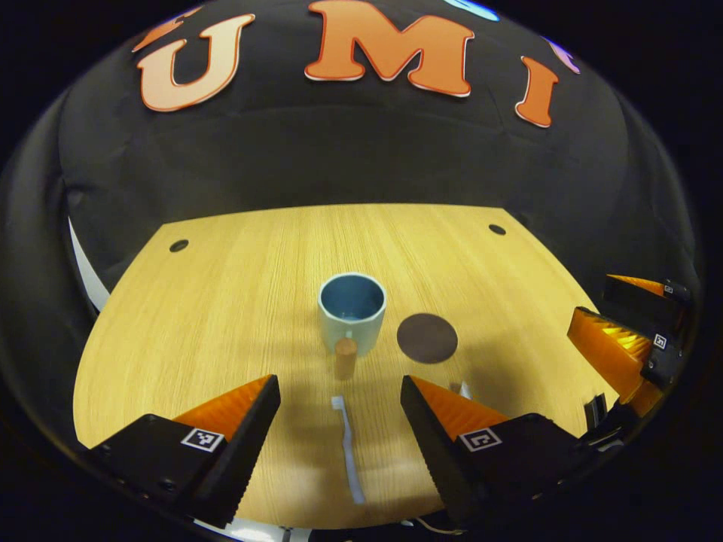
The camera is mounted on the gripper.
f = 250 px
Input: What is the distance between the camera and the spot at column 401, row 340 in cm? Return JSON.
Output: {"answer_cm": 25.7}
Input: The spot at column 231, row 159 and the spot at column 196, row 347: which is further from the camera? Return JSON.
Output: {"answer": "spot at column 231, row 159"}
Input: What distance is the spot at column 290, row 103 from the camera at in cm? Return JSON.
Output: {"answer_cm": 31.9}
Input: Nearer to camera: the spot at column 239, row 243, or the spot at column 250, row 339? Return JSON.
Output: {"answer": "spot at column 250, row 339"}
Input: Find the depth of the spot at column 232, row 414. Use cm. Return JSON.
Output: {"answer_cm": 8.1}
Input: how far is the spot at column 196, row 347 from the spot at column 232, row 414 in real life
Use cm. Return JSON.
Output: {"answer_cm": 19.1}
